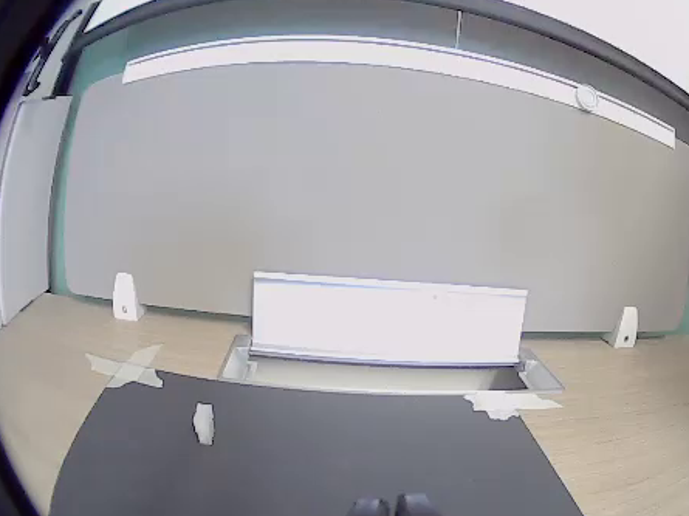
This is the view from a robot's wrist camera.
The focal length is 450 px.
<question>Distance from point 75,271 to point 442,135? (Unit: m)</question>
<answer>Approx. 0.534 m</answer>
<question>Tell me how far into the scene point 660,507 sits, measured from the camera. (Unit: m)</question>
<answer>Approx. 0.182 m</answer>
<question>Is the separation between point 346,178 and the camera under 0.19 m? Return a boolean.</question>
<answer>False</answer>
<question>Checking: how far is point 90,281 from my camera right now? (Unit: m)</question>
<answer>Approx. 0.488 m</answer>
<question>Straight-line distance, point 564,211 to point 346,178? (Unit: m)</question>
<answer>Approx. 0.256 m</answer>
<question>How far is it from point 172,436 over to point 90,281? (Unit: m)</question>
<answer>Approx. 0.330 m</answer>
<question>What's the z-distance of point 442,135 from the camera? (Unit: m)</question>
<answer>Approx. 0.442 m</answer>
